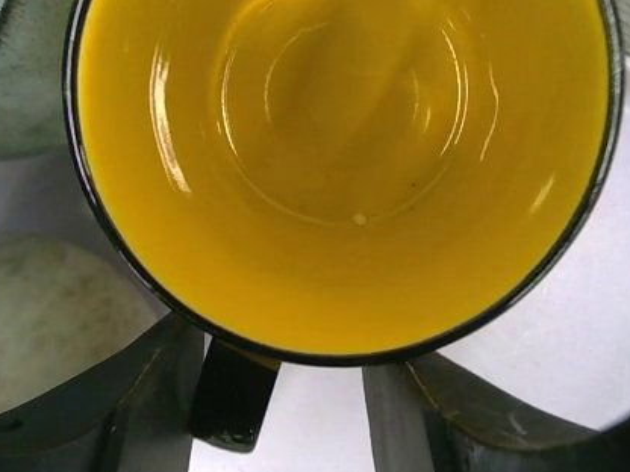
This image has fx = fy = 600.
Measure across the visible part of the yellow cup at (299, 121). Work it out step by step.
Actual size ≈ 8.5 cm
Edge pixels: (68, 121), (618, 121)
Size in the image = 618 - 68 = 550 px
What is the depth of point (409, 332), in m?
0.10
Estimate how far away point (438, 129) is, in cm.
14.4
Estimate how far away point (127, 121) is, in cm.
10.8
